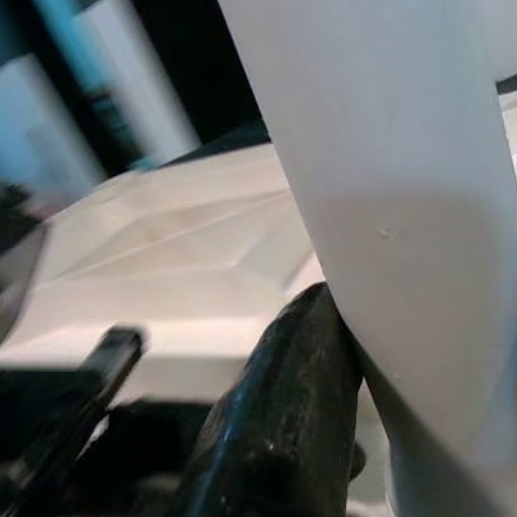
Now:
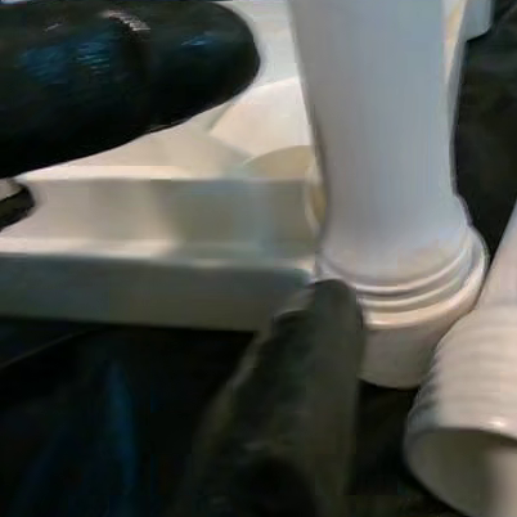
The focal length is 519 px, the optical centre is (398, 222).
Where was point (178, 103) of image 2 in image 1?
moved
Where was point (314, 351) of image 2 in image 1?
on the gripper
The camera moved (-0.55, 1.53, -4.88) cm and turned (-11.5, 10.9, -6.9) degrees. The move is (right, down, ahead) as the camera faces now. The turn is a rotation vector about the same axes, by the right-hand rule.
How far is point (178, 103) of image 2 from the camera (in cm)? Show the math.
Same point in image 1: it moved, so can't triangulate
Depth ≈ 9.9 cm
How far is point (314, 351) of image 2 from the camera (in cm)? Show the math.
Same point in image 1: it moves with the camera, so can't triangulate
Depth ≈ 7.1 cm
